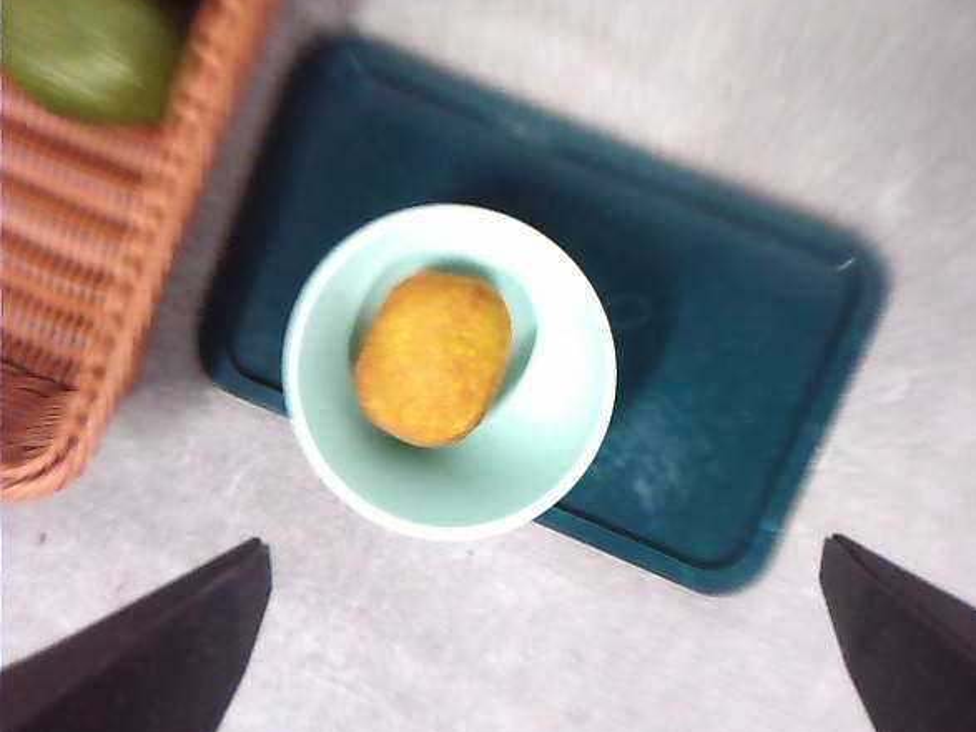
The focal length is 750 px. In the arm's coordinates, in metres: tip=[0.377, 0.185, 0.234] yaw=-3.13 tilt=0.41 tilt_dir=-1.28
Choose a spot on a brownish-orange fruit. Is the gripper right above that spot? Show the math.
Brownish-orange fruit: at (429, 366)
Going straight down, the gripper lands at: (599, 461)
Error right in the image ~ -0.062 m
Error up in the image ~ 0.039 m
Image right, in the arm's axes = (cos(yaw), sin(yaw)) = (cos(-3.13), sin(-3.13)) = (-1.000, -0.012)
Image up, in the arm's axes = (-sin(yaw), cos(yaw)) = (0.012, -1.000)
Move = error right * image right + error up * image up = -0.062 * (-1.000, -0.012) + 0.039 * (0.012, -1.000) = (0.062, -0.038) m
New position = tip + move = (0.377, 0.185) + (0.062, -0.038) = (0.439, 0.147) m
Distance to move = sqrt(0.062**2 + (-0.038)**2) = 0.073 m
Lined up (within 0.02 m)? 0.073 >= 0.02, so no
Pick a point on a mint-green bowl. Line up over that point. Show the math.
Mint-green bowl: at (483, 486)
Going straight down, the gripper lands at: (599, 461)
Error right in the image ~ -0.044 m
Error up in the image ~ -0.007 m
Image right, in the arm's axes = (cos(yaw), sin(yaw)) = (cos(-3.13), sin(-3.13)) = (-1.000, -0.012)
Image up, in the arm's axes = (-sin(yaw), cos(yaw)) = (0.012, -1.000)
Move = error right * image right + error up * image up = -0.044 * (-1.000, -0.012) + (-0.007) * (0.012, -1.000) = (0.044, 0.008) m
New position = tip + move = (0.377, 0.185) + (0.044, 0.008) = (0.421, 0.193) m
Distance to move = sqrt(0.044**2 + 0.008**2) = 0.045 m
Lined up before moving (within 0.02 m)? 0.045 >= 0.02, so no
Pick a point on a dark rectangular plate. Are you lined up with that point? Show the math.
Dark rectangular plate: at (740, 300)
Going straight down, the gripper lands at: (599, 461)
Error right in the image ~ 0.059 m
Error up in the image ~ 0.070 m
Image right, in the arm's axes = (cos(yaw), sin(yaw)) = (cos(-3.13), sin(-3.13)) = (-1.000, -0.012)
Image up, in the arm's axes = (-sin(yaw), cos(yaw)) = (0.012, -1.000)
Move = error right * image right + error up * image up = 0.059 * (-1.000, -0.012) + 0.070 * (0.012, -1.000) = (-0.058, -0.071) m
New position = tip + move = (0.377, 0.185) + (-0.058, -0.071) = (0.319, 0.114) m
Distance to move = sqrt((-0.058)**2 + (-0.071)**2) = 0.092 m
Lined up (within 0.02 m)? 0.092 >= 0.02, so no
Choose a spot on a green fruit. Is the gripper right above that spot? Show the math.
Green fruit: at (93, 49)
Going straight down, the gripper lands at: (599, 461)
Error right in the image ~ -0.180 m
Error up in the image ~ 0.149 m
Image right, in the arm's axes = (cos(yaw), sin(yaw)) = (cos(-3.13), sin(-3.13)) = (-1.000, -0.012)
Image up, in the arm's axes = (-sin(yaw), cos(yaw)) = (0.012, -1.000)
Move = error right * image right + error up * image up = -0.180 * (-1.000, -0.012) + 0.149 * (0.012, -1.000) = (0.182, -0.147) m
New position = tip + move = (0.377, 0.185) + (0.182, -0.147) = (0.559, 0.038) m
Distance to move = sqrt(0.182**2 + (-0.147)**2) = 0.234 m
Lined up (within 0.02 m)? 0.234 >= 0.02, so no
